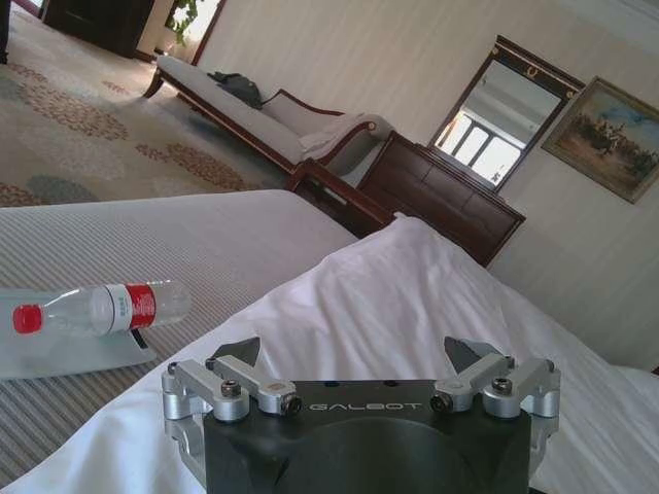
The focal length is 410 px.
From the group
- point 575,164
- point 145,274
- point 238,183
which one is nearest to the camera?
point 145,274

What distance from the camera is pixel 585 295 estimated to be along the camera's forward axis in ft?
10.64

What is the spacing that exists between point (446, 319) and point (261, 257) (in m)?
0.46

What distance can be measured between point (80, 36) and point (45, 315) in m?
4.33

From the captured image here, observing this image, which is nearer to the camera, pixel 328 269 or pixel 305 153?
pixel 328 269

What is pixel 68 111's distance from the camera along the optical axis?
7.280 feet

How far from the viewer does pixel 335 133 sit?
3008 millimetres

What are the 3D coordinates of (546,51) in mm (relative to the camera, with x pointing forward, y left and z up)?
(3059, -1632, 1525)

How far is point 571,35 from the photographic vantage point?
9.817 ft

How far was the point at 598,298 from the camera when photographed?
3220 mm

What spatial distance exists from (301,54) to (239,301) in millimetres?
3384

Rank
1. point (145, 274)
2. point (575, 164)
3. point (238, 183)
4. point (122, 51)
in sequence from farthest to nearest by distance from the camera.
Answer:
point (122, 51) > point (575, 164) > point (238, 183) > point (145, 274)

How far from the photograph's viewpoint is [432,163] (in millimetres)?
2999

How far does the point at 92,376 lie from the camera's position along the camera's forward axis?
18.21 inches

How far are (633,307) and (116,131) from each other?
388.7cm

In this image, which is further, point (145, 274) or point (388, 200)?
point (388, 200)

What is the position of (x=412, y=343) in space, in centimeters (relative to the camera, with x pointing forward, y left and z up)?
(61.0, -12.2, -13.7)

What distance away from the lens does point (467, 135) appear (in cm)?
329.3

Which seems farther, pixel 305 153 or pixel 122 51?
pixel 122 51

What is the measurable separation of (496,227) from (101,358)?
288.4 cm

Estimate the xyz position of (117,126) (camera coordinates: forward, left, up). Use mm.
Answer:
(2445, 1294, 767)

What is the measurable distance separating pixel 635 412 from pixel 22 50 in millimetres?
3594

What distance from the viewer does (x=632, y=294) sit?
3.14 meters
